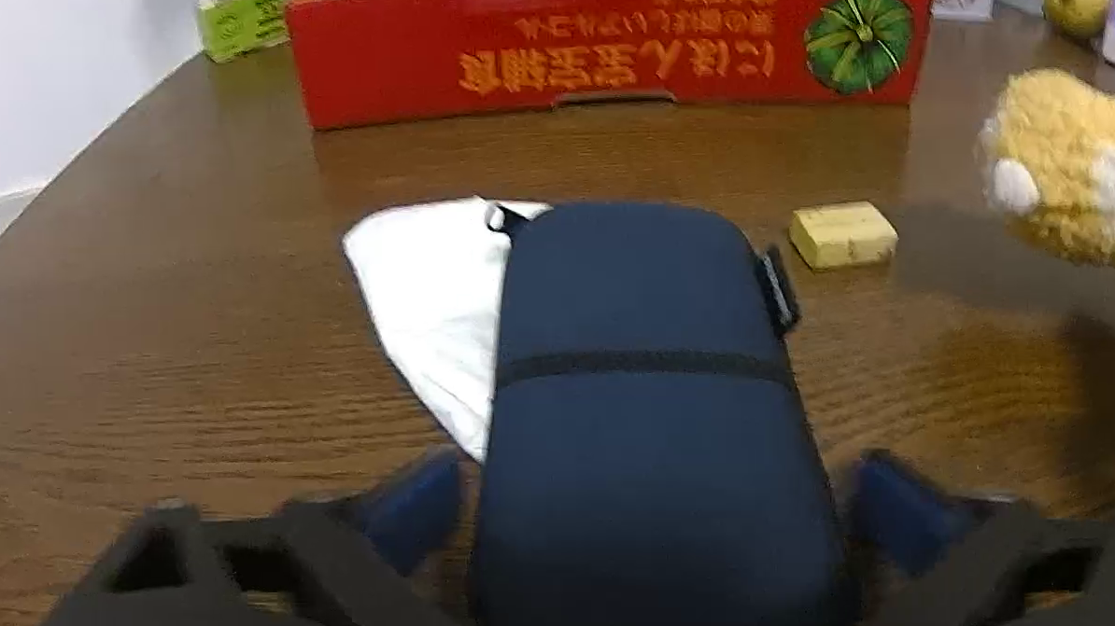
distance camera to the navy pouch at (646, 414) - 13.6 cm
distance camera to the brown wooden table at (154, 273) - 23.0 cm
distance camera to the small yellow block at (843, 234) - 22.7 cm
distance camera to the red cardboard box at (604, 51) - 31.9 cm
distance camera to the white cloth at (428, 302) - 19.0 cm
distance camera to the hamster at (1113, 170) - 16.1 cm
